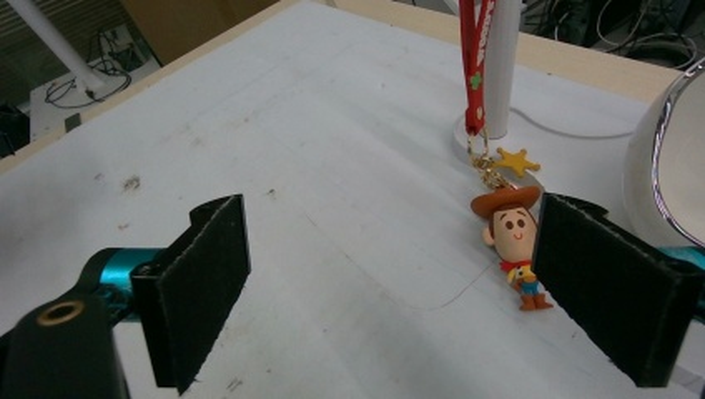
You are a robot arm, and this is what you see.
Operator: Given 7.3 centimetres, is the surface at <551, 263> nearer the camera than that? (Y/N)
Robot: N.
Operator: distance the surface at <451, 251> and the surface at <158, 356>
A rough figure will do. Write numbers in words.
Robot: Nineteen centimetres.
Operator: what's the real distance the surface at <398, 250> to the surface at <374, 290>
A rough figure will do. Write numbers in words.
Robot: Three centimetres.
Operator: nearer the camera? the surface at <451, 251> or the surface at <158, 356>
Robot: The surface at <158, 356>.
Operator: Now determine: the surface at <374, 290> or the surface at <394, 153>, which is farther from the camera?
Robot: The surface at <394, 153>.
